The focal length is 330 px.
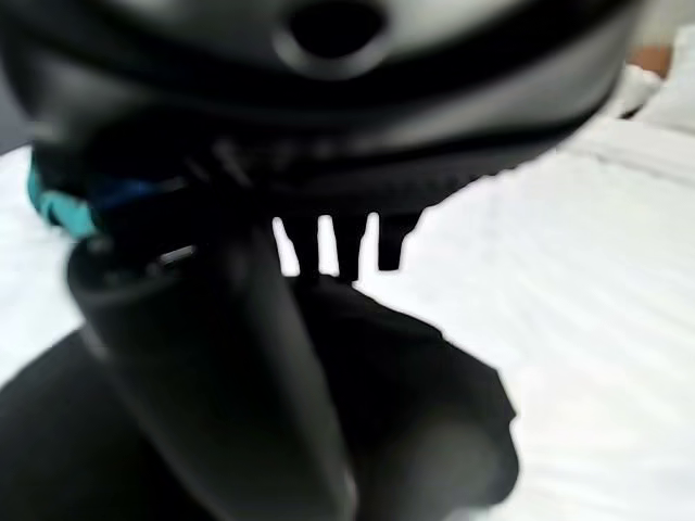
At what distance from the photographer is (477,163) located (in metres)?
0.064

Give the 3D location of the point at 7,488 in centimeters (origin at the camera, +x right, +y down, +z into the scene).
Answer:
(-9.1, 5.8, 8.5)

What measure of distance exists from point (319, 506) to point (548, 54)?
97 mm

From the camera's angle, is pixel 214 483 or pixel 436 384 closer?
pixel 214 483

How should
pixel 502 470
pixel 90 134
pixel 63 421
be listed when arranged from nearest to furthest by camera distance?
pixel 90 134, pixel 63 421, pixel 502 470

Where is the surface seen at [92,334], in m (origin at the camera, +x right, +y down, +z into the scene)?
(-0.046, 0.011, 0.059)

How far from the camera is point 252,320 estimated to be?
6.1cm

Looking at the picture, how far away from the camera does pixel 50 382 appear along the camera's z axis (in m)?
0.097

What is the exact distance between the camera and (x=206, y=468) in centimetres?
6.7

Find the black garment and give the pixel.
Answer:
(436, 401)

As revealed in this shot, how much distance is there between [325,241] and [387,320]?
10.52 inches

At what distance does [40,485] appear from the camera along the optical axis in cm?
8.5

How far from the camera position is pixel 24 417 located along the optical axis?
94mm

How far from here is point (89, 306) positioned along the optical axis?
0.188ft

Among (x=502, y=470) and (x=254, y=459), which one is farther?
(x=502, y=470)

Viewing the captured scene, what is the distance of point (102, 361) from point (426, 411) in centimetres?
8.6

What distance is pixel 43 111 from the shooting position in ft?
0.173

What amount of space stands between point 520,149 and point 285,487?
8.3cm
